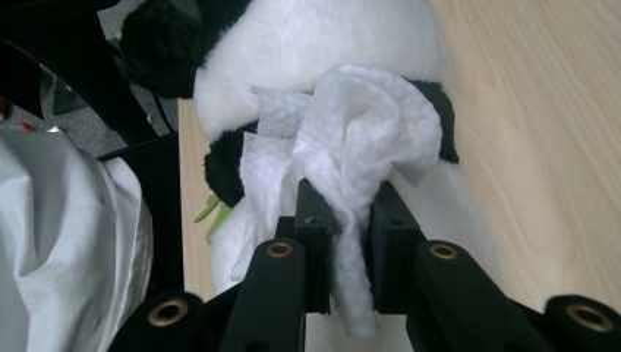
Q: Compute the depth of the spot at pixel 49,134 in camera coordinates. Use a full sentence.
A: Measured from the camera, the spot at pixel 49,134 is 13.5 inches away.
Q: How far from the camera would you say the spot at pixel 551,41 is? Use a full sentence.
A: Along the camera's viewing axis, the spot at pixel 551,41 is 9.9 inches out.
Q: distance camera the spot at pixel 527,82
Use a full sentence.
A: Looking through the camera, the spot at pixel 527,82 is about 9.4 inches away.
